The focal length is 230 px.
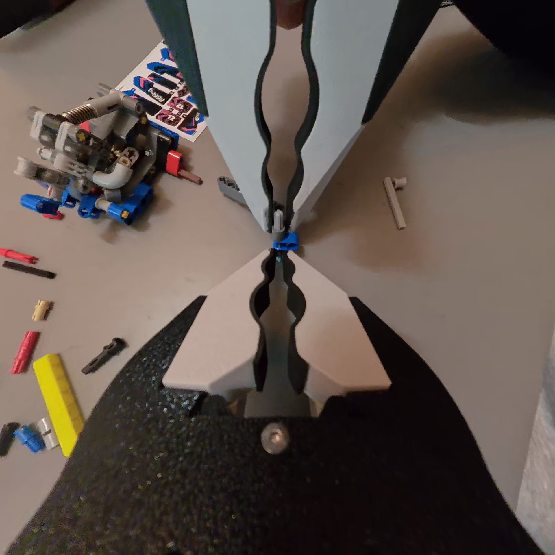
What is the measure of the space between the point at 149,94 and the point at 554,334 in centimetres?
33.3

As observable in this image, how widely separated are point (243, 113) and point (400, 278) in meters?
0.129

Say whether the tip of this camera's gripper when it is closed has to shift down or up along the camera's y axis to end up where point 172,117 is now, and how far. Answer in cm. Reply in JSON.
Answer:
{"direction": "up", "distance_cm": 11.1}

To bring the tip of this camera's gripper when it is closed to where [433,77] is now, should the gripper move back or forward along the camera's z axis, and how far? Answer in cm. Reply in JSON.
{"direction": "forward", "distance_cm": 4.3}

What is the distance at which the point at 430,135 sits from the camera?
7.13 inches

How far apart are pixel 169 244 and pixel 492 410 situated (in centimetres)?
22.0

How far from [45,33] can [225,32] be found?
264mm

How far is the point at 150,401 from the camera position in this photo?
60mm

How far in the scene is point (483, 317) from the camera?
146mm

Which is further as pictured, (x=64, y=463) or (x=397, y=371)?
(x=64, y=463)

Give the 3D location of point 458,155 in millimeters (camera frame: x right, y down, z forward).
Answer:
(137, -92, 176)

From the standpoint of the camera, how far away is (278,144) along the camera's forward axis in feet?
0.584

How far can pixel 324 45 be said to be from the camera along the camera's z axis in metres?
0.076

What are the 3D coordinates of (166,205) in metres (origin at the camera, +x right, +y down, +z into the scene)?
(-0.078, -0.051, 0.164)

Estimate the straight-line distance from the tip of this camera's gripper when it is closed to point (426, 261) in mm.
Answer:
99

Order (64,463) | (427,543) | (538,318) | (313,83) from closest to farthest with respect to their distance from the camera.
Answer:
(427,543) < (313,83) < (64,463) < (538,318)

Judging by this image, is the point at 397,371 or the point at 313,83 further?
the point at 313,83

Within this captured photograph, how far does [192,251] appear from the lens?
0.155m

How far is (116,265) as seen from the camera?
0.152 m

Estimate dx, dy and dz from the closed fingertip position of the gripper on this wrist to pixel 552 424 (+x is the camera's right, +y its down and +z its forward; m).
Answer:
(0.221, 0.132, 0.034)

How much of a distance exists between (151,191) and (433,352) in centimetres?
20.9

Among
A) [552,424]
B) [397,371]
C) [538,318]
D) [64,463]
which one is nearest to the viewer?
[397,371]

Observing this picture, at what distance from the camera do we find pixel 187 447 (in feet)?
0.158

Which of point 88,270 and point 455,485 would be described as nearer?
point 455,485

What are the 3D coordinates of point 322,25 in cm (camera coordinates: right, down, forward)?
(1.4, -7.8, 7.2)

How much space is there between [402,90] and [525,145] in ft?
0.338

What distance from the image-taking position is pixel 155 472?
0.045 m
